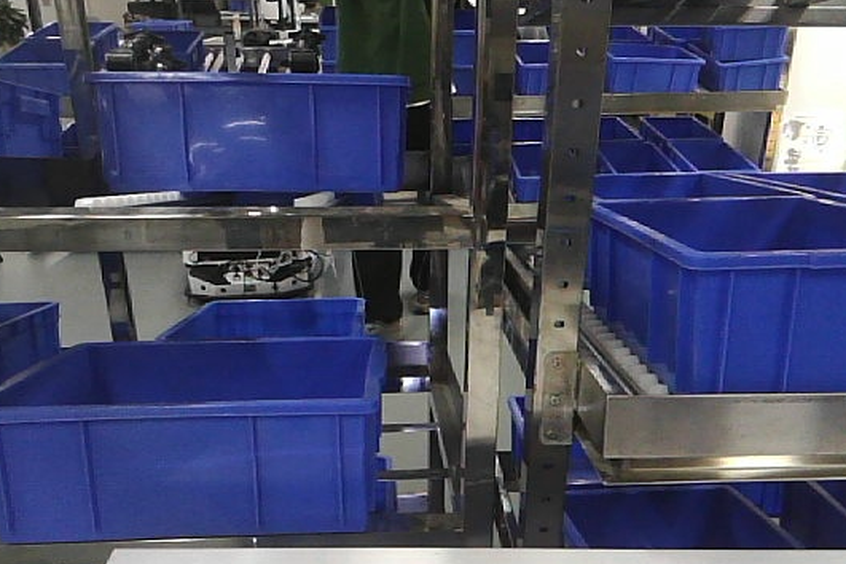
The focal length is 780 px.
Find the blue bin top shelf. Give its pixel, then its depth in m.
(158, 131), 1.194 m
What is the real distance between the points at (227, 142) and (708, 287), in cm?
75.6
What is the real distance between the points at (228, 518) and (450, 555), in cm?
28.7
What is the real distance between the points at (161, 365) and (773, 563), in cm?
91.0
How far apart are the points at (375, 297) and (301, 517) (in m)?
2.095
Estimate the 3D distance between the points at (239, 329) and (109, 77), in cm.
61.5
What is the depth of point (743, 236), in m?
1.231
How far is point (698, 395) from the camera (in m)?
0.824
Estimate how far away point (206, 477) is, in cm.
92.8
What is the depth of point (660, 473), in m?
0.860
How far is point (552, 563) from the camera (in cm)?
84.3
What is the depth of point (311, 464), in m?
0.936
